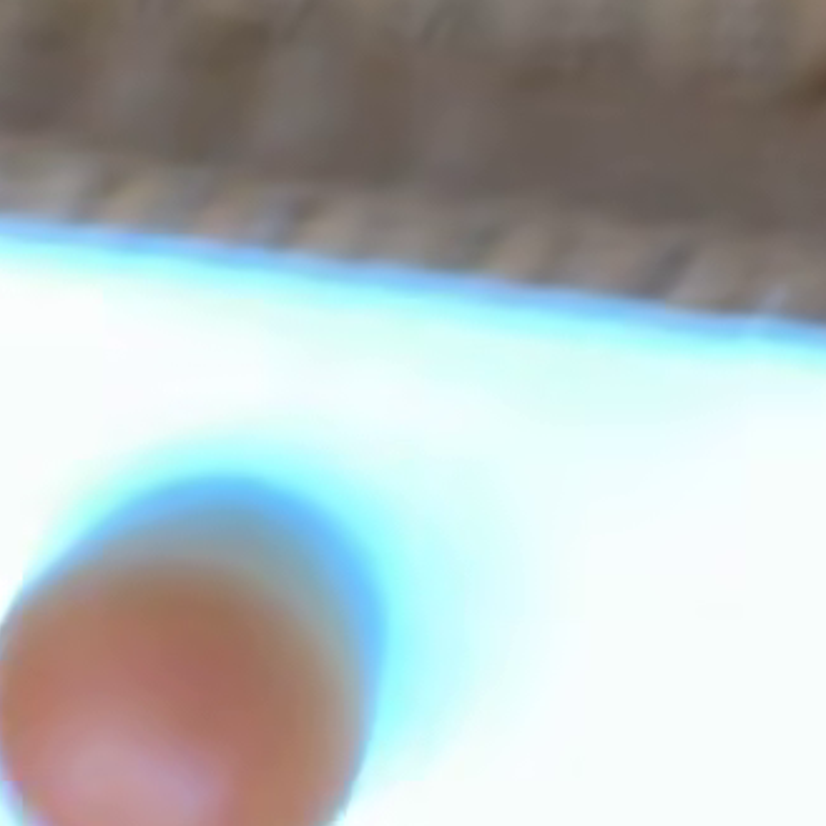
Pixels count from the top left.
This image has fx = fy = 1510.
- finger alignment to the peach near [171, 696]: left 5 cm and down 9 cm
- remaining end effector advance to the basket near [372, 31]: 16 cm
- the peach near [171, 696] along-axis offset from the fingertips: 11 cm
